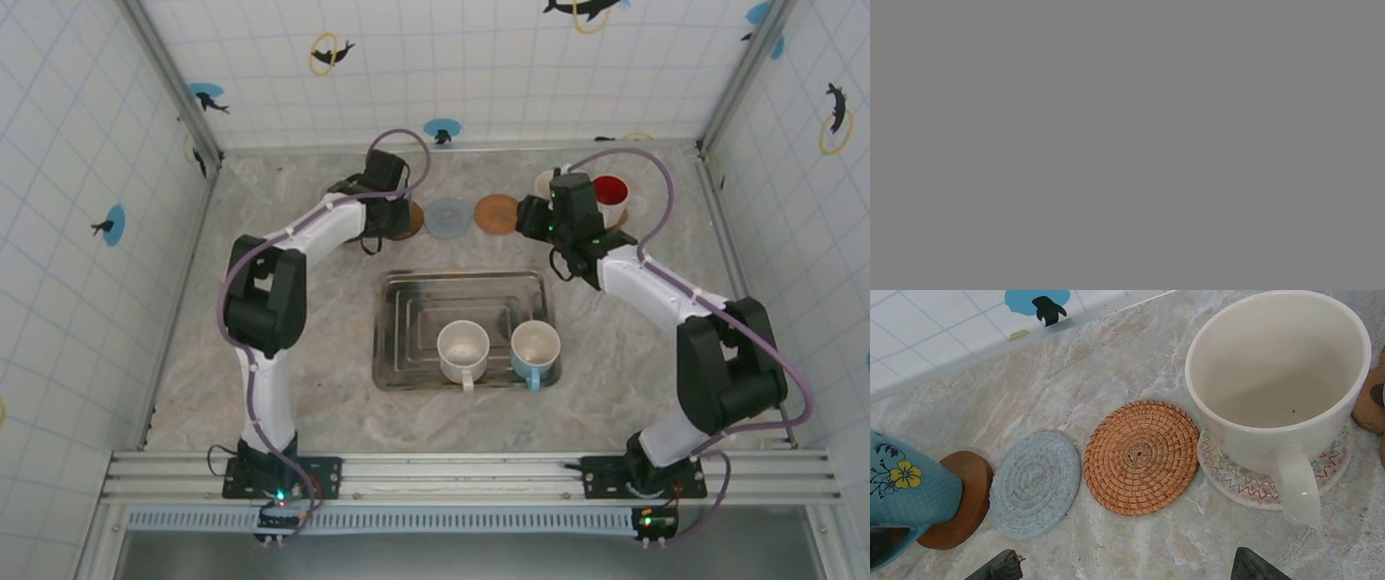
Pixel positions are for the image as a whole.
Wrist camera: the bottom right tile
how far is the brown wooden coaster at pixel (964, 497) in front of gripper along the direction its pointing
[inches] Approx. 8.5 in.
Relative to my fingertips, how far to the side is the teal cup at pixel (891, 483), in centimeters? Should be 18.9 cm to the left.
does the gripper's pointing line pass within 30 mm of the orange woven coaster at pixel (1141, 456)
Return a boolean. false
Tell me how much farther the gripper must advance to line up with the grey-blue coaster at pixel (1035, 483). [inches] The grey-blue coaster at pixel (1035, 483): 7.9 in.
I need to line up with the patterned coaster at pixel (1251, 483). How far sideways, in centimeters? 9.1 cm to the right, more or less.
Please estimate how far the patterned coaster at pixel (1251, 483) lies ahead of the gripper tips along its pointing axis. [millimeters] Approx. 132 mm.
